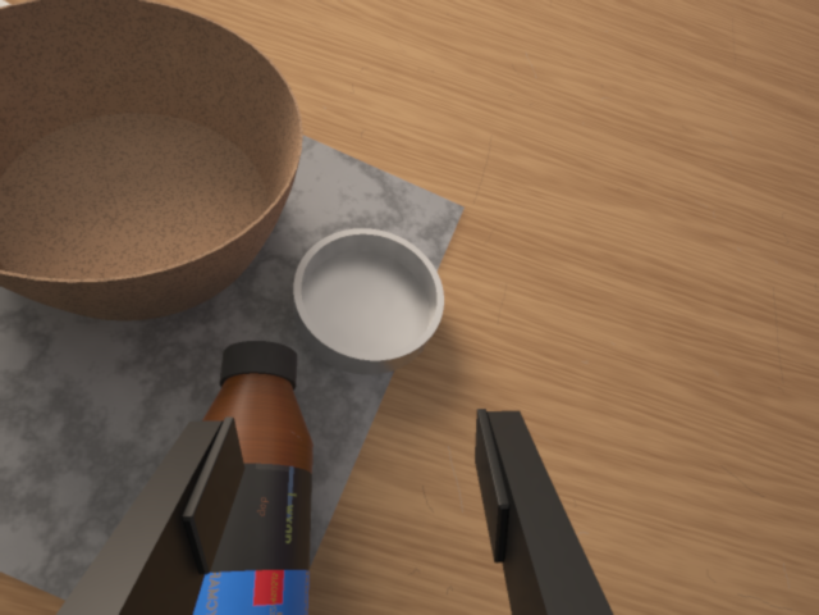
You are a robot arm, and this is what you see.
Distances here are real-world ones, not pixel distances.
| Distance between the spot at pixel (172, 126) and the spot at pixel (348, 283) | 13 cm |
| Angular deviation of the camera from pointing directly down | 31 degrees |
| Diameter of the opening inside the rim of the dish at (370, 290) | 7 cm |
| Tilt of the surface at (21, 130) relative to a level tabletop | 71 degrees |
